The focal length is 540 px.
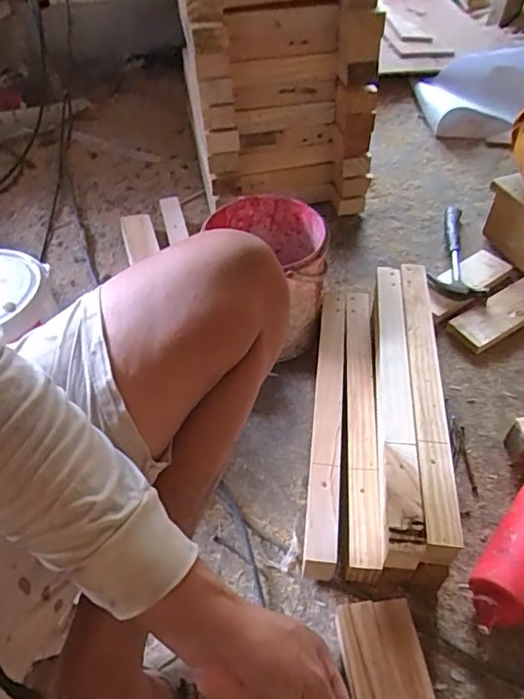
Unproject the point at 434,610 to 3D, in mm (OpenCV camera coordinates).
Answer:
(195, 295, 608)

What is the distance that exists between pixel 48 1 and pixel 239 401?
4.083 feet

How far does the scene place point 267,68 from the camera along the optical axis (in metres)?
0.913

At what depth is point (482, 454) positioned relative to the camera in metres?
0.738

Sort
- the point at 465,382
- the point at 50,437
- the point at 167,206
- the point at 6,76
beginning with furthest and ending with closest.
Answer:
the point at 6,76 > the point at 167,206 > the point at 465,382 > the point at 50,437

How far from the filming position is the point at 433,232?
1054 millimetres

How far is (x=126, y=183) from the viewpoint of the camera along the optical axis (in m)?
1.195

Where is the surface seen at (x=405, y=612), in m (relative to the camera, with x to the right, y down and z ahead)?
(0.146, 0.266, 0.544)

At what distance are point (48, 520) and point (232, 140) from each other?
76.1 cm

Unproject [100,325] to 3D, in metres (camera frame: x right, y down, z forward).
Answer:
(-0.128, -0.019, 0.427)

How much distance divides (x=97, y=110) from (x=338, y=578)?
1.288m

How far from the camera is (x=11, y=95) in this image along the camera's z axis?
1.397 meters

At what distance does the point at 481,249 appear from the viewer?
993 mm

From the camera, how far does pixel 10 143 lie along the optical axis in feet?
4.270

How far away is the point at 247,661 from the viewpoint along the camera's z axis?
34.9 centimetres

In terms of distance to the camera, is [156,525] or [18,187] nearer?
[156,525]

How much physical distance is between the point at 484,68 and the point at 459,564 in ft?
4.002

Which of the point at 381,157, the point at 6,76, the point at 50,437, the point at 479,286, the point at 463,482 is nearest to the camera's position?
the point at 50,437

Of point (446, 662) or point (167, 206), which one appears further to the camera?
point (167, 206)

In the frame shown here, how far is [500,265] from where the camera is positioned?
95.7 cm

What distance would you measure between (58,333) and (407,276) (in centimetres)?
55.1

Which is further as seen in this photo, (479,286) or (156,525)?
(479,286)

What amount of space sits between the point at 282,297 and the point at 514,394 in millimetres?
482
